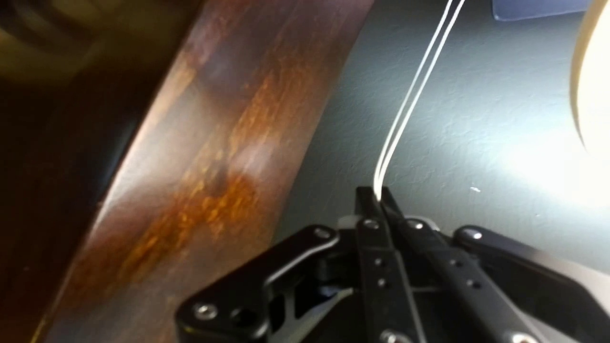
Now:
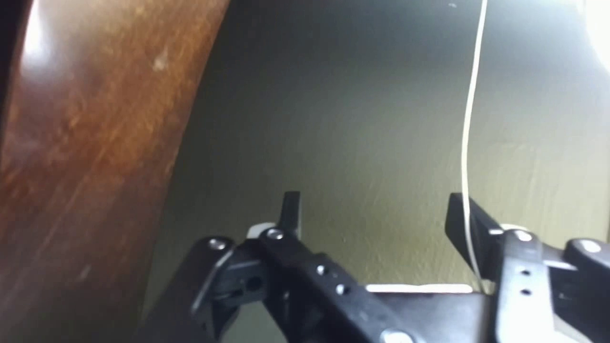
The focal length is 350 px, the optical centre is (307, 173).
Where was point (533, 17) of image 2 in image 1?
[570, 219]
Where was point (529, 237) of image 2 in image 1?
on the gripper
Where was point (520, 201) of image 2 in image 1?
out of view
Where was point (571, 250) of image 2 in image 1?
on the gripper
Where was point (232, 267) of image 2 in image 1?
on the gripper
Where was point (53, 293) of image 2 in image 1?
out of view
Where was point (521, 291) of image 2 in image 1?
on the gripper
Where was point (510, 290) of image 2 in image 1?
on the gripper
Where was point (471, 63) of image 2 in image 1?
hidden
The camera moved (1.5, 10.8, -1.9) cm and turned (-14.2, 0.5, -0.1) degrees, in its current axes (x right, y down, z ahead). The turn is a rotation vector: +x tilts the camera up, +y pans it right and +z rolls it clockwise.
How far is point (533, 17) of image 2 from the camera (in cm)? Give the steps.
Match in image 1: (570, 219)
Lens distortion: small
With the camera's turn undone = (570, 219) rotated by (14.2, -0.5, 0.1) degrees = (565, 132)
Disparity in y = 132 − 17 = 115 px
Pixels from centre = 132 − 173 = -41 px
Depth = (focal length × move down − pixels from centre × move ahead) / disparity = (350 × 10.8 − (-41) × (-1.9)) / 115 = (3780 − 77.9) / 115 = 3702.1 / 115 = 32.2 cm
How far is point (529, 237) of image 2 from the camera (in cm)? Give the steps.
Match in image 1: it moves with the camera, so can't triangulate
Estimated depth ≈ 11.9 cm
